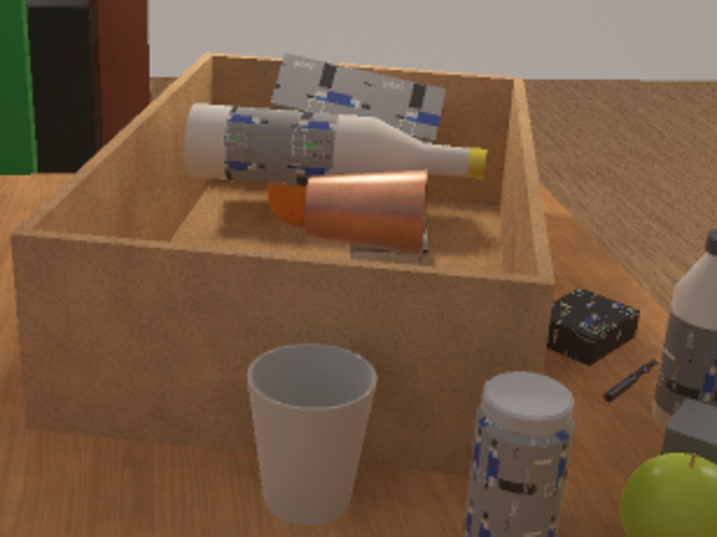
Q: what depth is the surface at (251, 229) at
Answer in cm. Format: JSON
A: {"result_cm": 123.3}
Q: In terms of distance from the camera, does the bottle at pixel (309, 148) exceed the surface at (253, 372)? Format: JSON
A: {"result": true}
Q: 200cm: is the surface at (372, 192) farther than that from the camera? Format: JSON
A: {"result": false}
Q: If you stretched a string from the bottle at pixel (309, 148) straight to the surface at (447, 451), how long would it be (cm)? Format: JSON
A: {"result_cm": 36.2}
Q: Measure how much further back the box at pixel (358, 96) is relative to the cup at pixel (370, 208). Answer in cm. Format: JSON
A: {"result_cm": 22.2}
